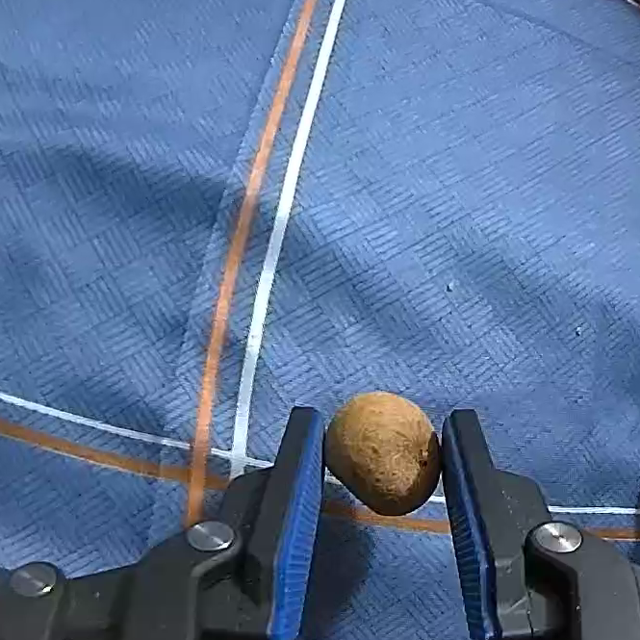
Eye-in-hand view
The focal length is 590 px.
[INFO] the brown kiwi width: 26 millimetres
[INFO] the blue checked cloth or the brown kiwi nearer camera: the brown kiwi
